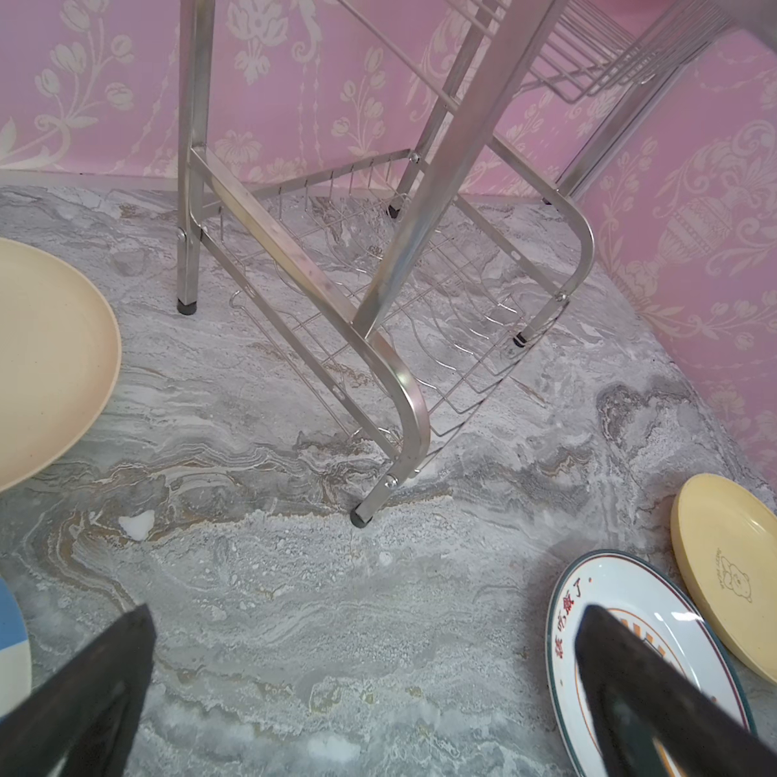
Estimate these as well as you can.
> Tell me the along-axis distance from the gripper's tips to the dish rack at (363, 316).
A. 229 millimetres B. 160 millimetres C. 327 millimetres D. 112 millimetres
B.
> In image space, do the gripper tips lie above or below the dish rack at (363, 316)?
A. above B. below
B.
